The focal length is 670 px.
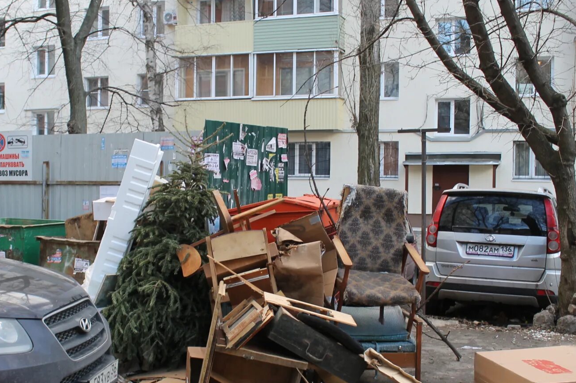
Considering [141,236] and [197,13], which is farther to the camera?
[197,13]

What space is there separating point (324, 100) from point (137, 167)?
18558 mm

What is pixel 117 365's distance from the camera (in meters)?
3.99

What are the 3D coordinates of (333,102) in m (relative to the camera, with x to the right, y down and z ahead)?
(1.59, -3.18, 24.21)

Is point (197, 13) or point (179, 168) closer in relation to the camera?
point (179, 168)

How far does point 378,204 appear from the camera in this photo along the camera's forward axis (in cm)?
631

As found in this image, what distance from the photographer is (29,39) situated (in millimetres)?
28484

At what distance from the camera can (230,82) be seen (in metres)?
25.4

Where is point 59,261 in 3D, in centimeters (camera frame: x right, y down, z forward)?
(-244, 74, 698)

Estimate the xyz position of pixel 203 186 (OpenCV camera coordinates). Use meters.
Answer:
(-0.77, -0.05, 6.06)

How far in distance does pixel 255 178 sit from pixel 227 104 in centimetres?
1553

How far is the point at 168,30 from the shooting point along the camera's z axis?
2694 centimetres

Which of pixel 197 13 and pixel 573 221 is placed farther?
pixel 197 13

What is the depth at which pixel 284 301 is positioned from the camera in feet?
14.7

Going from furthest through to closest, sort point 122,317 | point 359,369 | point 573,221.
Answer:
point 573,221, point 122,317, point 359,369

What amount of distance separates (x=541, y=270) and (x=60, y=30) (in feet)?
47.5

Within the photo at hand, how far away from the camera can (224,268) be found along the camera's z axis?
5.02m

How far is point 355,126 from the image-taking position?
1110cm

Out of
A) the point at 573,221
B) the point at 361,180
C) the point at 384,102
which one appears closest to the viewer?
the point at 573,221

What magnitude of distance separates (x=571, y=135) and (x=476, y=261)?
71.7 inches

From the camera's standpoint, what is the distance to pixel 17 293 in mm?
3499

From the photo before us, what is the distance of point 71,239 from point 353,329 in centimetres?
335

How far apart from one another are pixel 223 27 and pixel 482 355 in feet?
72.3
